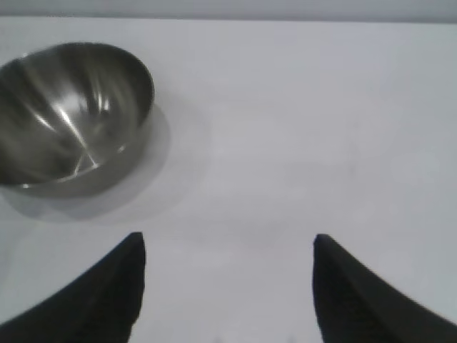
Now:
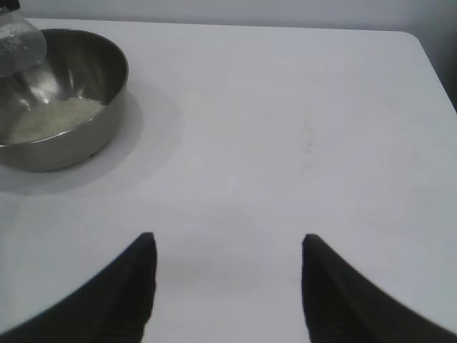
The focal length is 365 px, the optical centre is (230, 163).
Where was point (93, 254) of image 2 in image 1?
hidden
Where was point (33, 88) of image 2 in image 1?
[55, 104]
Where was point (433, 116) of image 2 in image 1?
out of view
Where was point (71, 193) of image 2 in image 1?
[96, 224]
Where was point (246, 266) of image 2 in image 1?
[279, 319]
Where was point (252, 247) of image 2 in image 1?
[285, 296]
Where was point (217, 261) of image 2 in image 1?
[247, 311]
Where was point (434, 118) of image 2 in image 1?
out of view
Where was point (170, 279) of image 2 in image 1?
[198, 331]
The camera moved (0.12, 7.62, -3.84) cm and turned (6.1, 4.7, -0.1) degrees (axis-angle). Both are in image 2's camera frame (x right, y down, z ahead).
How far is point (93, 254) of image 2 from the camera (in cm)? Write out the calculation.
Same point in image 1: hidden, so can't triangulate
Depth: about 37.3 cm
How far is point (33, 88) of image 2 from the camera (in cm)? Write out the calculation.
Same point in image 1: (55, 104)
Lens distortion: small
With the camera's turn undone = (55, 104) rotated by (-6.1, -4.7, 0.1) degrees = (19, 141)
Disparity in y = 141 - 88 = 53 px
Pixels from centre = 141 - 163 = -22 px
Depth = (focal length * move down - pixels from centre * move ahead) / disparity = (365 * 7.62 - (-22) * (-3.84)) / 53 = (2781.3 - 84.48) / 53 = 2696.82 / 53 = 50.9 cm
